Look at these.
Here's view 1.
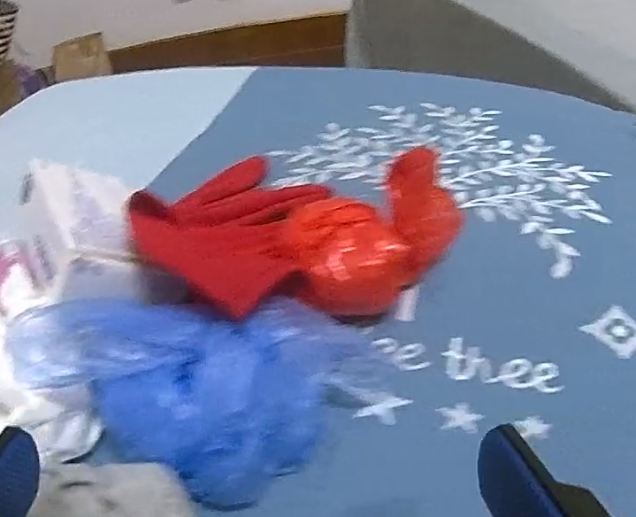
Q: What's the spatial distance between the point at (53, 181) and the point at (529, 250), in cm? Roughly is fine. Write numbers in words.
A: twenty-three centimetres
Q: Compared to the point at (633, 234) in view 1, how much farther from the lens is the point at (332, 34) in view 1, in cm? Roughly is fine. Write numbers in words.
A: one hundred eighty-one centimetres
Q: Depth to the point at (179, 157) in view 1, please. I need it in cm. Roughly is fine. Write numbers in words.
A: thirty-five centimetres
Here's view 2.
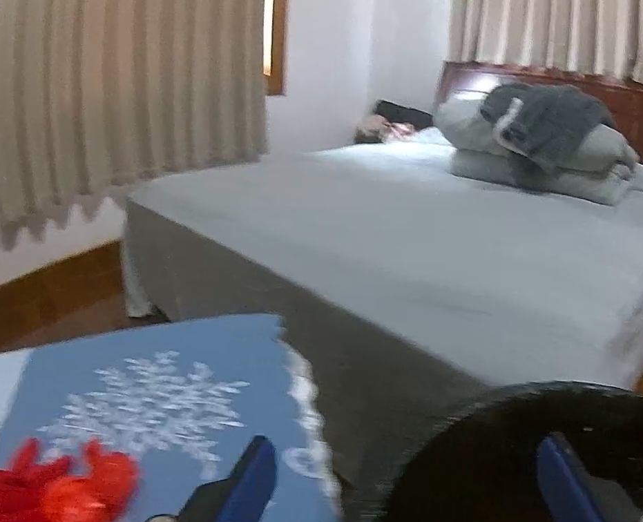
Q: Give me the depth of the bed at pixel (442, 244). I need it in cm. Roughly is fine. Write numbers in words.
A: eighty centimetres
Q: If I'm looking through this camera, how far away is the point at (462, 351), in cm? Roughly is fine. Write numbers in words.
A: fifty-one centimetres
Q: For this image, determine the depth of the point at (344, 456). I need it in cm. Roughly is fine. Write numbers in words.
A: seventy-five centimetres
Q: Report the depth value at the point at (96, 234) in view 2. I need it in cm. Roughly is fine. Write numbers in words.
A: one hundred ninety-eight centimetres
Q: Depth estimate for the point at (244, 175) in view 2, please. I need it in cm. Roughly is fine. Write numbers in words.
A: one hundred fifty-five centimetres
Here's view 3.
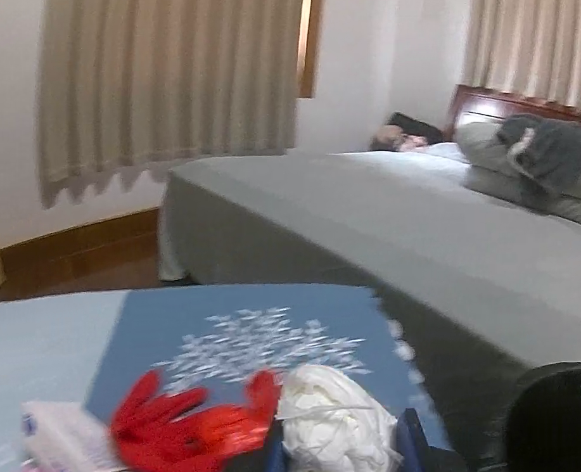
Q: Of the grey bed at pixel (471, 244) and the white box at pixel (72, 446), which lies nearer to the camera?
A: the white box
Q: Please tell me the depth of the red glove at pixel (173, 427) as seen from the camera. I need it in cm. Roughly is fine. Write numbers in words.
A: twenty-six centimetres
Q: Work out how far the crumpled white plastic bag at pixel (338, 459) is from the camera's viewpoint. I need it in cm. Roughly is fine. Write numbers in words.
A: nine centimetres
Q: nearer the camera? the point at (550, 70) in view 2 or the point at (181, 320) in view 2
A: the point at (181, 320) in view 2
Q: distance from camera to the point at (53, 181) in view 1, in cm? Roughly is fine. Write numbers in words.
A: twenty-three centimetres
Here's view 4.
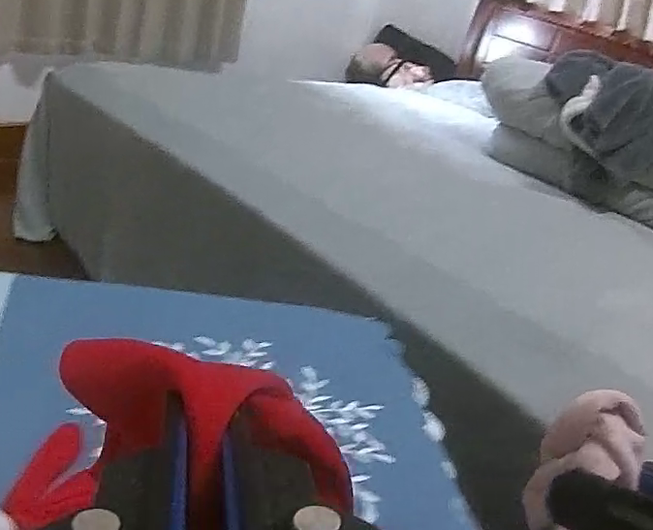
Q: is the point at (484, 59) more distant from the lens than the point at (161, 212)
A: yes
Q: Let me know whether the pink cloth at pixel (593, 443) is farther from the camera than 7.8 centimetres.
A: yes
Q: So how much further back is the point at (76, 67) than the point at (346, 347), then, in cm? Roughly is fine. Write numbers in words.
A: one hundred one centimetres
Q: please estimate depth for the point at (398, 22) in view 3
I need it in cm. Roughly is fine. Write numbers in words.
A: two hundred seventy-four centimetres
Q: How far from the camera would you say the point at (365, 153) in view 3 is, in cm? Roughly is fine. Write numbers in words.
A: two hundred fourteen centimetres
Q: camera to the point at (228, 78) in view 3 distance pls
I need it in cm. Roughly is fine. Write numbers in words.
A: two hundred nine centimetres
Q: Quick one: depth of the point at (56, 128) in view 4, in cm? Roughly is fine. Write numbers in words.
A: one hundred forty-seven centimetres
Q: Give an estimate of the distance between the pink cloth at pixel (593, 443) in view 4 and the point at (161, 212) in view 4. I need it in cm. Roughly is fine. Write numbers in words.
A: one hundred four centimetres
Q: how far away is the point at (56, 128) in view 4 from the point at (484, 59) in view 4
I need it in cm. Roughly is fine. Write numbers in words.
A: two hundred five centimetres
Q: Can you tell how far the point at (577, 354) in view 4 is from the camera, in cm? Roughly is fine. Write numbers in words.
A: sixty-eight centimetres
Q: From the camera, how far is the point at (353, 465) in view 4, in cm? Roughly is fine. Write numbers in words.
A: thirty-seven centimetres
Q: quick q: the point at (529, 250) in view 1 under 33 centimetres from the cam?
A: yes
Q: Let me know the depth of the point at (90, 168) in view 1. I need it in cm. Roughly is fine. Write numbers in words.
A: thirty-six centimetres
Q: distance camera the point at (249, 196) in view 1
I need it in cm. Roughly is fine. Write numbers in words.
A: twenty-eight centimetres
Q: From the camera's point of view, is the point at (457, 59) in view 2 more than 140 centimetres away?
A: yes
